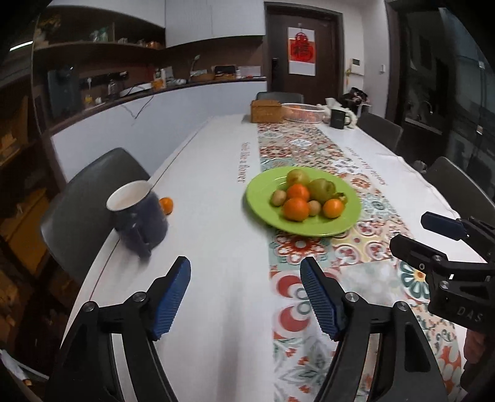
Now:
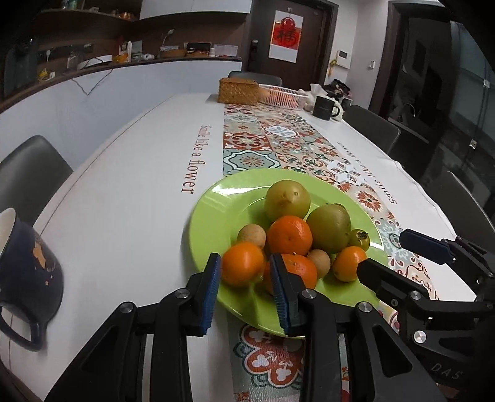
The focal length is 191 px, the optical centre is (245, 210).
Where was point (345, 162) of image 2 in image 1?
[347, 160]
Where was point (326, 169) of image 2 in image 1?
[331, 165]
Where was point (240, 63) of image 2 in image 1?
[265, 83]
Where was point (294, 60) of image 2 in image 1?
[313, 74]
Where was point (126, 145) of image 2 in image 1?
[190, 157]
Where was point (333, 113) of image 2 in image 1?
[346, 122]
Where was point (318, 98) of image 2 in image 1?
[332, 111]
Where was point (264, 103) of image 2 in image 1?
[289, 120]
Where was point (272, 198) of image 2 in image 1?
[288, 178]
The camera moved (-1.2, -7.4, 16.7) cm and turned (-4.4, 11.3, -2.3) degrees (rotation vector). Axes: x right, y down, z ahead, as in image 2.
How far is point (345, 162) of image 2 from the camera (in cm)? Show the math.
In image 1: (347, 160)
Lens distortion: too large to triangulate
Estimated depth: about 38.5 cm
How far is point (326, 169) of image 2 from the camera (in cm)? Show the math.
In image 1: (331, 165)
Lens distortion: too large to triangulate
Estimated depth: about 34.0 cm
